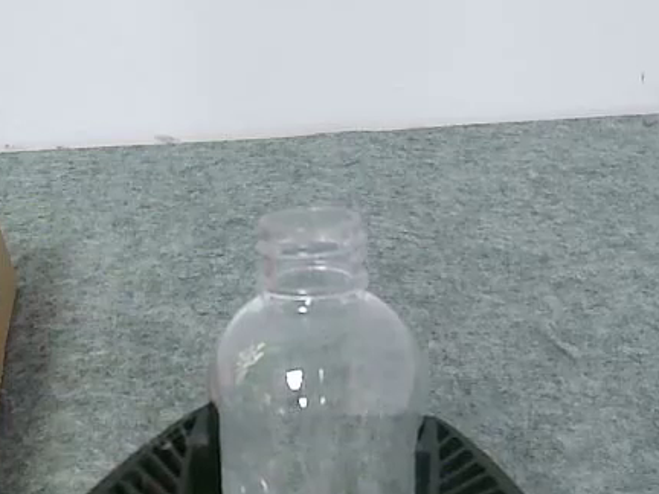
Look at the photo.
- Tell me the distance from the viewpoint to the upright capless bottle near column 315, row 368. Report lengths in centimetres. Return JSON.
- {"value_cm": 13.1}
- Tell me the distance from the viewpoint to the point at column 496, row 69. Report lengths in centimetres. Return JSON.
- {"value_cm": 47.6}
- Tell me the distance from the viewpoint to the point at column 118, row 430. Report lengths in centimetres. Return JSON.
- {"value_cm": 28.1}
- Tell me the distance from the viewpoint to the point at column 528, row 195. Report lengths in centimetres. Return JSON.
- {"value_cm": 42.4}
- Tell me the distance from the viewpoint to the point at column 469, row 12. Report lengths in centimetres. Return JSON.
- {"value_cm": 44.9}
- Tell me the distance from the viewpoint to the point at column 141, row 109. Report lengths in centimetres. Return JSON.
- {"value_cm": 46.2}
